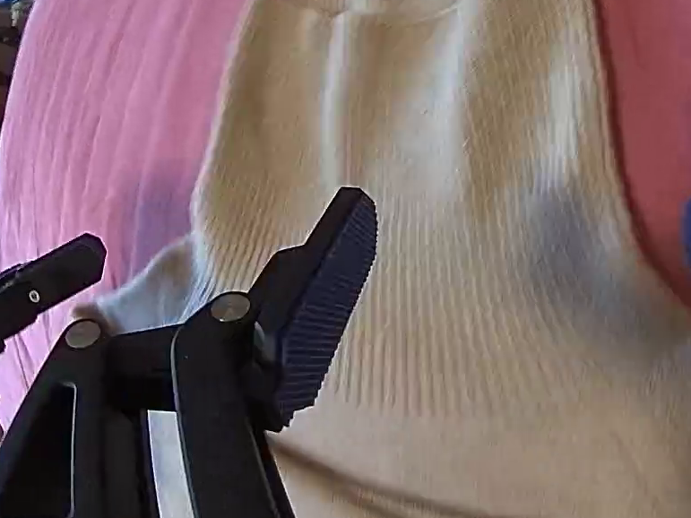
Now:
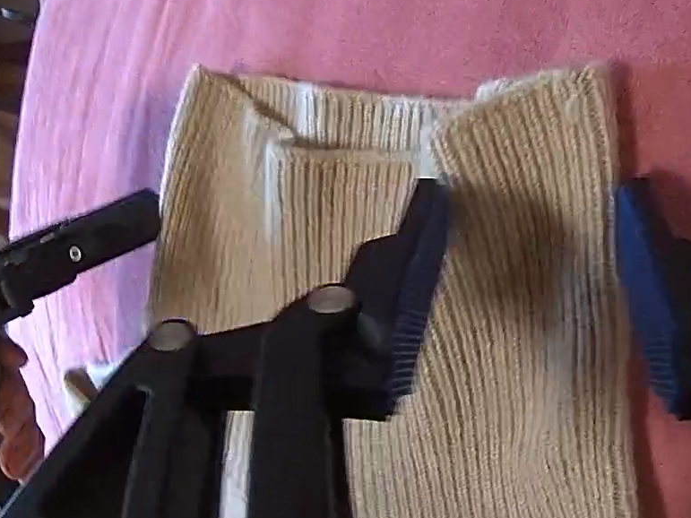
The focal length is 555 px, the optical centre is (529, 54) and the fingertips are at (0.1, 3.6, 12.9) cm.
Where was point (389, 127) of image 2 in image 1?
[430, 0]
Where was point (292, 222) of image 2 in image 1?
[354, 72]
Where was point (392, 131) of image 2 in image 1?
out of view
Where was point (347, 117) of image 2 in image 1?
[395, 0]
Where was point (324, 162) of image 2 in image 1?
[384, 23]
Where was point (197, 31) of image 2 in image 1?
out of view
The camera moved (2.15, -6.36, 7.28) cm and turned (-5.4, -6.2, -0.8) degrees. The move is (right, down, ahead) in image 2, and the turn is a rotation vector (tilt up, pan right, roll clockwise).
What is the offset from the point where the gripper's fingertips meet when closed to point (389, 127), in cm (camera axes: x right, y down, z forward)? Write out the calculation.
Match in image 1: (430, 0)
Lens distortion: small
Corrected for the turn = (430, 0) rotated by (5.4, 6.2, 0.8) degrees = (491, -53)
Disparity in y = -53 - 127 = -180 px
Pixels from centre = -53 - 54 = -107 px
Depth = (focal length × move down - pixels from centre × move ahead) / disparity = (555 × (-6.36) - (-107) × 7.28) / (-180) = (-3529.8 - (-778.96)) / (-180) = -2750.84 / (-180) = 15.3 cm
Right of the camera ≈ -4.0 cm
Down from the camera ≈ 2.1 cm
From the fingertips = (right, down, depth) - fingertips = (-4.0, 2.1, 15.3) - (0.1, 3.6, 12.9) = (-4.1, -1.5, 2.4) cm
Is that point where the fingertips would close? no
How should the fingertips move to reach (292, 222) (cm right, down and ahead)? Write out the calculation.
Match in image 1: (354, 72)
Lens distortion: too large to triangulate
Estimated depth ≈ 14.0 cm
Right of the camera ≈ -6.6 cm
Down from the camera ≈ 4.7 cm
From the fingertips = (right, down, depth) - fingertips = (-6.6, 4.7, 14.0) - (0.1, 3.6, 12.9) = (-6.7, 1.1, 1.1) cm
Is that point where the fingertips would close? no
